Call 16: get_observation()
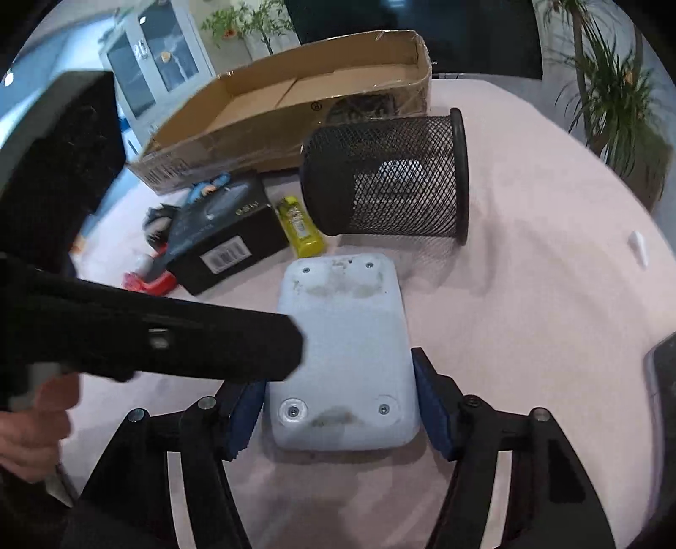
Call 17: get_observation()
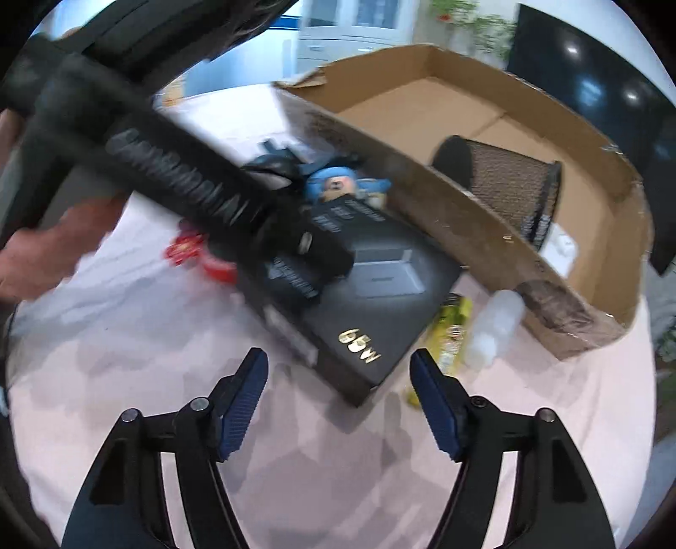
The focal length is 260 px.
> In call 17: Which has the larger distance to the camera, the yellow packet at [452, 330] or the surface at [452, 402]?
the yellow packet at [452, 330]
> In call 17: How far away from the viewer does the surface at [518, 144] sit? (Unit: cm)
about 23.9 centimetres
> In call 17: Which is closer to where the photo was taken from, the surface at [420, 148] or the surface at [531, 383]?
the surface at [531, 383]
